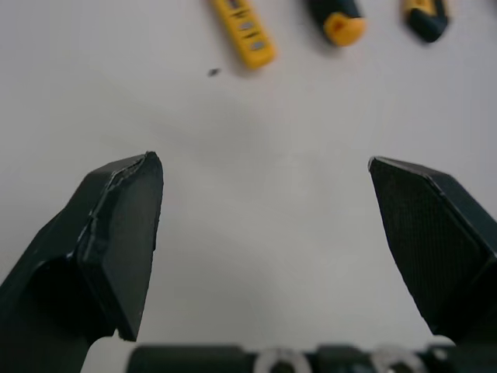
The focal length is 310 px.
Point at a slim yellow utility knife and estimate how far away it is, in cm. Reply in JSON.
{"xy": [256, 50], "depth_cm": 17.3}
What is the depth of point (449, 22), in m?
0.233
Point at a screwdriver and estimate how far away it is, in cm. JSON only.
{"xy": [427, 15], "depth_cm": 22.8}
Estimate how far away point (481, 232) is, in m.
0.056
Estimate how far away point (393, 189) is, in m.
0.084
